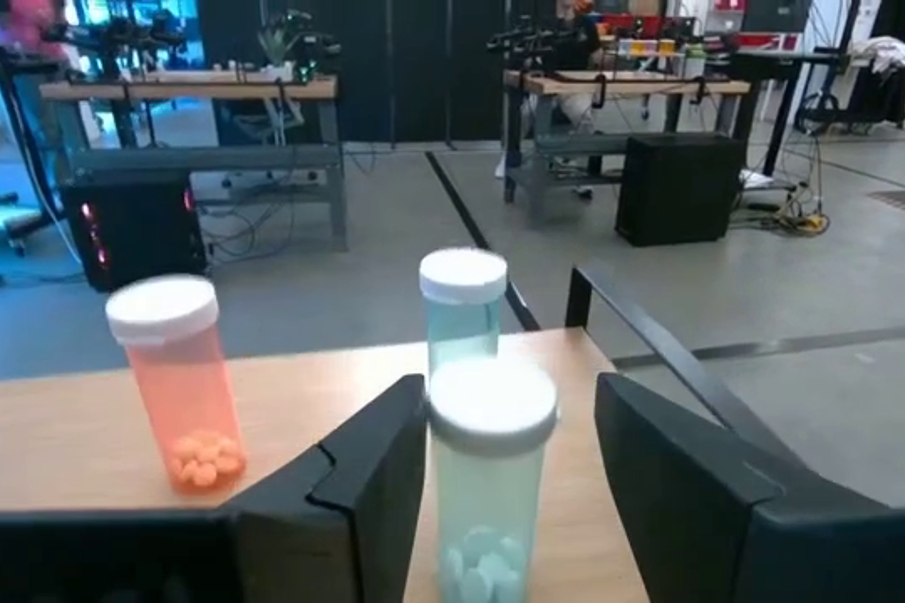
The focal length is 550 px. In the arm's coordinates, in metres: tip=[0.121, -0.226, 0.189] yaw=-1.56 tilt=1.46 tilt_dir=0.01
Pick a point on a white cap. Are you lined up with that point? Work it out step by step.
White cap: at (161, 309)
Going straight down, the gripper lands at: (515, 601)
Gap right in the image ≈ -0.090 m
Gap up in the image ≈ 0.034 m
Image right, in the arm's axes = (cos(yaw), sin(yaw)) = (cos(-1.56), sin(-1.56)) = (0.011, -1.000)
Image up, in the arm's axes = (-sin(yaw), cos(yaw)) = (1.000, 0.011)
Move = gap right × image right + gap up × image up = -0.090 × (0.011, -1.000) + 0.034 × (1.000, 0.011) = (0.033, 0.090) m
New position = tip + move = (0.121, -0.226) + (0.033, 0.090) = (0.154, -0.136) m
Distance to move = √(0.033² + 0.090²) = 0.096 m
Lined up (within 0.02 m)? 0.096 ≥ 0.02, so no
